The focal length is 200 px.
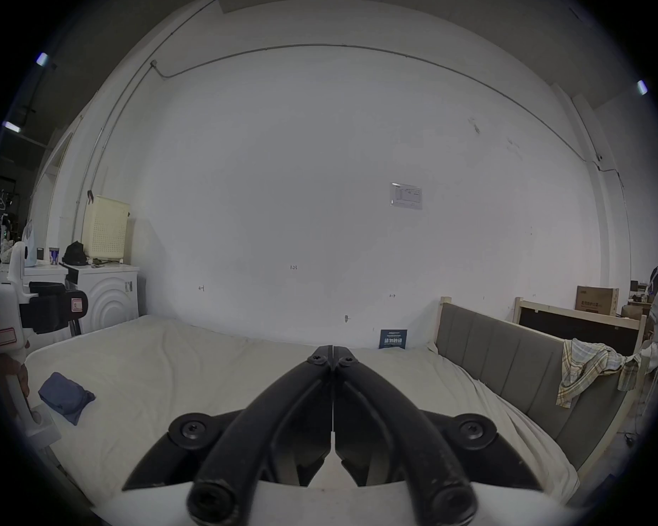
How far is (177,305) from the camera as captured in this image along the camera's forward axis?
46.67 inches

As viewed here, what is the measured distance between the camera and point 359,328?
1.180 metres

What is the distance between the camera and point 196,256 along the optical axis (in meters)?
1.192

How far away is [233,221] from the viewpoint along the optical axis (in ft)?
3.918

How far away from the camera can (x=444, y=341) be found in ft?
3.173

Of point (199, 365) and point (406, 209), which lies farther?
point (406, 209)

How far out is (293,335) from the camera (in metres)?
1.178

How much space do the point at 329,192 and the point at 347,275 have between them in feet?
1.699

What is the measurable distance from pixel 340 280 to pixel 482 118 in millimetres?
2037

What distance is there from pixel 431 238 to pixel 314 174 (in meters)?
0.858

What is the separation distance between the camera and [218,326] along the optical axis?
1.179 m

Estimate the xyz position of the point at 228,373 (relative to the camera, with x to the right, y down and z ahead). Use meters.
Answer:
(-0.416, 0.455, 0.682)

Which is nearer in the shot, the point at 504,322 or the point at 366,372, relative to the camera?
the point at 366,372

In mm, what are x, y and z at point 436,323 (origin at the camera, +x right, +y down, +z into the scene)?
(680, 386, 1125)

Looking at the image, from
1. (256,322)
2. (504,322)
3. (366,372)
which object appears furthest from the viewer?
(256,322)

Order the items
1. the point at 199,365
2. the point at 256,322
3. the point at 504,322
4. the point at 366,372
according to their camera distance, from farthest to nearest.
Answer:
the point at 256,322 → the point at 199,365 → the point at 504,322 → the point at 366,372

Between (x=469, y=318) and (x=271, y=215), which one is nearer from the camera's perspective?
(x=469, y=318)

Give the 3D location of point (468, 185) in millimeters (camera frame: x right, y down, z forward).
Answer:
(1037, -583, 1195)

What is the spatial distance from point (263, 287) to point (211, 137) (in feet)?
4.051

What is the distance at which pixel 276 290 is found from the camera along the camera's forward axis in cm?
118.4

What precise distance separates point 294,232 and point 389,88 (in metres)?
1.430

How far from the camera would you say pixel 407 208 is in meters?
1.193

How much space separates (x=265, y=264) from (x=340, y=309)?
526 mm
